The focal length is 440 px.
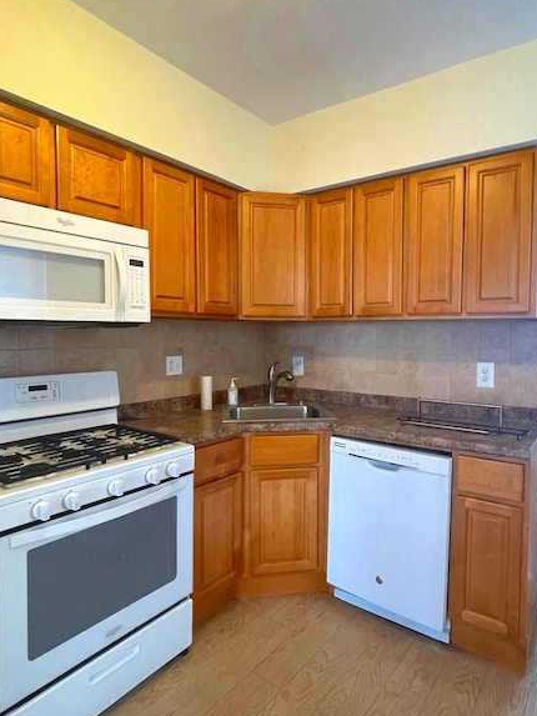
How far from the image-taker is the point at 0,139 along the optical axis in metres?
1.65

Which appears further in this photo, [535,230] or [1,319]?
[535,230]

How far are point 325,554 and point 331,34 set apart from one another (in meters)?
2.46

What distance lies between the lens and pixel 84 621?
5.12ft

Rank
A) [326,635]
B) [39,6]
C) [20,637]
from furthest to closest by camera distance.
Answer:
[326,635] → [39,6] → [20,637]

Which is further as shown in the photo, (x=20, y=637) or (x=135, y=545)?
(x=135, y=545)

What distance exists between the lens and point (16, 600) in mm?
1390

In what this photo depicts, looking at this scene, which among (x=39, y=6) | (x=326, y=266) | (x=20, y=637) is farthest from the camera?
(x=326, y=266)

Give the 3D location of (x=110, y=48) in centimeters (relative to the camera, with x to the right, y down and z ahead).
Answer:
(-66, -131, 190)

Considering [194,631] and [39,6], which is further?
[194,631]

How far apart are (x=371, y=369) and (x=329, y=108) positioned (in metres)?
1.55

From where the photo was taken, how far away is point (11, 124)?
168 cm

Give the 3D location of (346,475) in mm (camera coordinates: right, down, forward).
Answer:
(400, 588, 2177)

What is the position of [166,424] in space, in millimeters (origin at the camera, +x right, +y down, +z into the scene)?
(-511, 339, 2283)

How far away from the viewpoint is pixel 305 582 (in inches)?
93.1

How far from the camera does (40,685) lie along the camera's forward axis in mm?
1464

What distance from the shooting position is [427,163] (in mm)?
2118

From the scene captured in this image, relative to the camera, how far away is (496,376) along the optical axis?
7.54 ft

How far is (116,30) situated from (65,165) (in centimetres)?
65

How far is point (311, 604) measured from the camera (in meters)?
2.28

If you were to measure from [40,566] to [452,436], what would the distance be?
1.65 meters

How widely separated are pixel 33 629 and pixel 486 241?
7.68 feet

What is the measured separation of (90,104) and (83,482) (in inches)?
59.2
